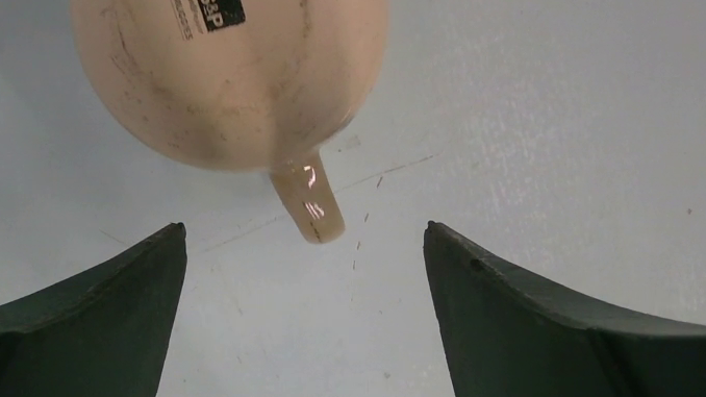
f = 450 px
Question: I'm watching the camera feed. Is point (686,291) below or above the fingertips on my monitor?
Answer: below

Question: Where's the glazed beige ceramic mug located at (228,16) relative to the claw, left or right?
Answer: left

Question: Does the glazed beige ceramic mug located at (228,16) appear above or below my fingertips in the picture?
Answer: above

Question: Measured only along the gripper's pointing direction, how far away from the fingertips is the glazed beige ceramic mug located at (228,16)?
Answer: roughly 2.2cm

